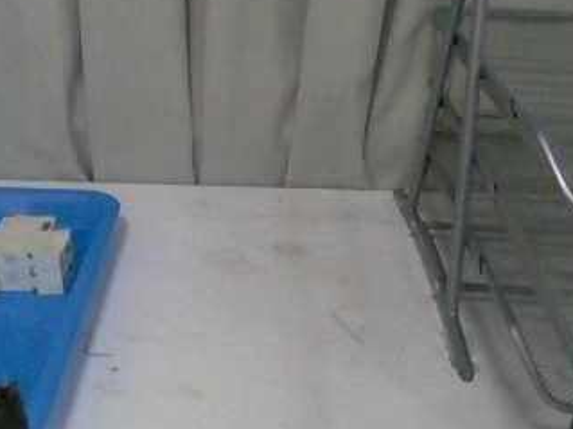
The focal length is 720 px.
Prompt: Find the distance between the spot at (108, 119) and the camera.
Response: Around 69 cm.

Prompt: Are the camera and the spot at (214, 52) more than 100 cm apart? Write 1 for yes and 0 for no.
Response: 0

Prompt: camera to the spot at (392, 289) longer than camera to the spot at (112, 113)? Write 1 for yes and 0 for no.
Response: 0

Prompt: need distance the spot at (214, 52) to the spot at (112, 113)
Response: Around 12 cm.

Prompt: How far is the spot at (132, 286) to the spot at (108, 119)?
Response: Around 20 cm.

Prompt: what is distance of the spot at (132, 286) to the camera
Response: Around 58 cm.

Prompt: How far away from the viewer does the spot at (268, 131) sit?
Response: Around 71 cm.

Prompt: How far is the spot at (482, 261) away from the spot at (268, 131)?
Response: Around 28 cm.

